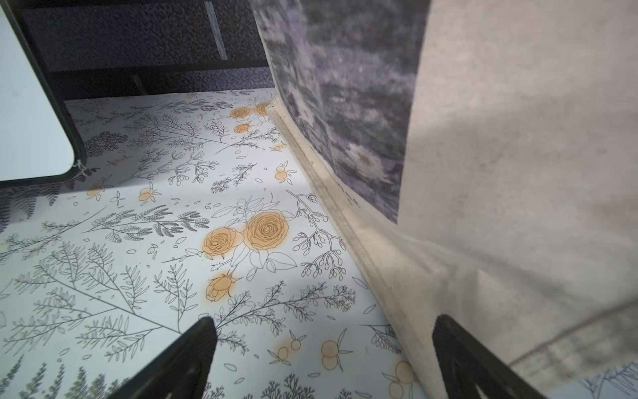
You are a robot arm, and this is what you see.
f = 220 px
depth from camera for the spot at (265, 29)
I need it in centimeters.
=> Close to 11.9 cm.
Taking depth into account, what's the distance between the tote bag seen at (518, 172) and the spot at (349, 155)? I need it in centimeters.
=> 6.6 cm
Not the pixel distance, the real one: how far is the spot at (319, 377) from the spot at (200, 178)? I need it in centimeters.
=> I get 20.8 cm.
